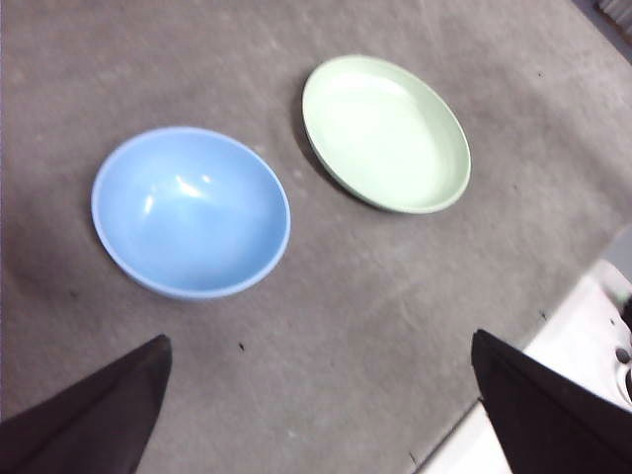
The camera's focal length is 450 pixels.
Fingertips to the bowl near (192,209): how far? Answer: 273 mm
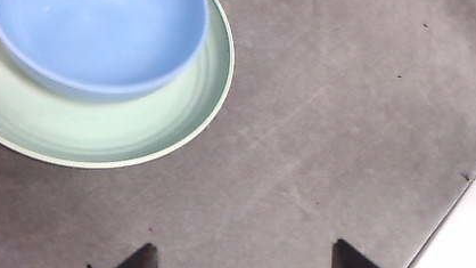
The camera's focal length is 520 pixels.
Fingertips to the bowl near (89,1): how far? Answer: 312 mm
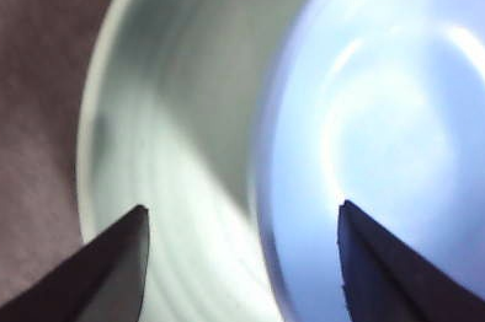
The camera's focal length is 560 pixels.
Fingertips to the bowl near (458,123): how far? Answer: 94 mm
